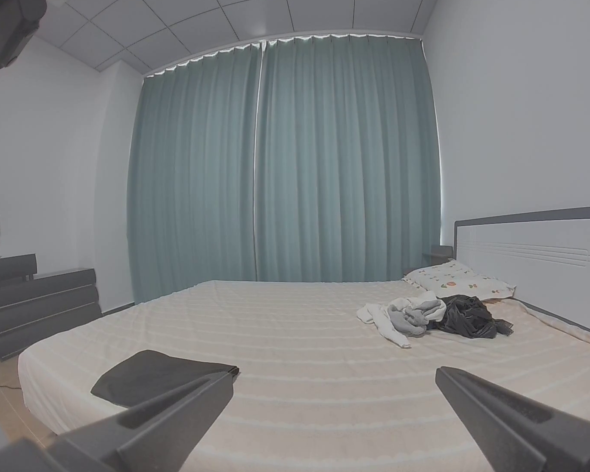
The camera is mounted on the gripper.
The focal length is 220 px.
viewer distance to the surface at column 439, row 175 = 175.2cm.
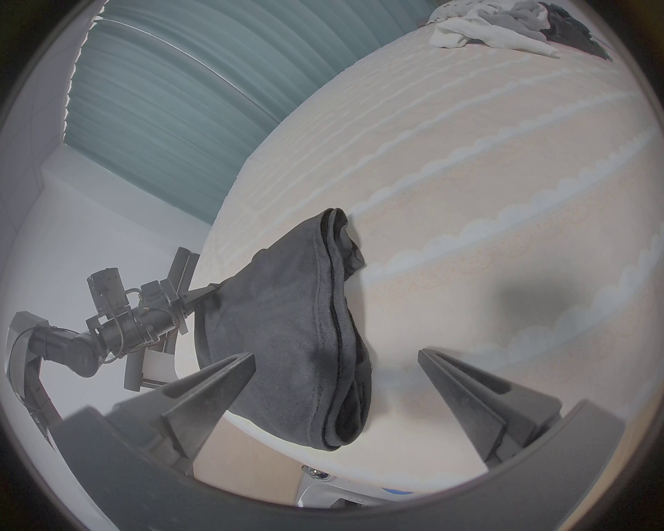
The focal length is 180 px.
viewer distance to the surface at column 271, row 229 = 29.7cm.
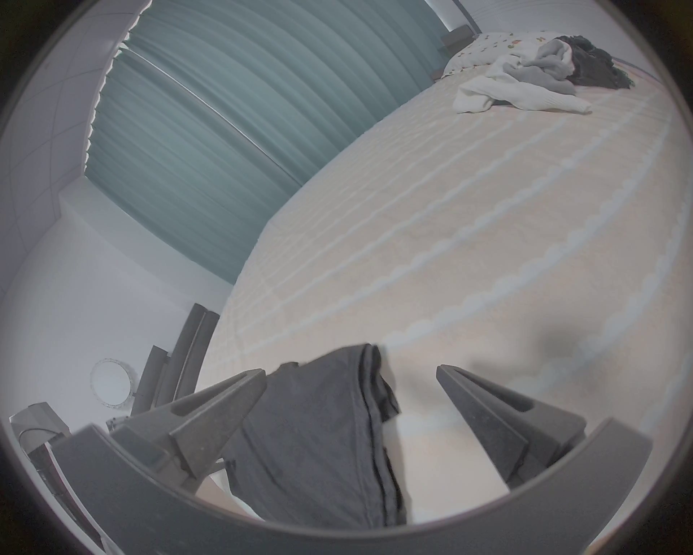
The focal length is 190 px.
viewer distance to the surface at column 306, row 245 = 47.2cm.
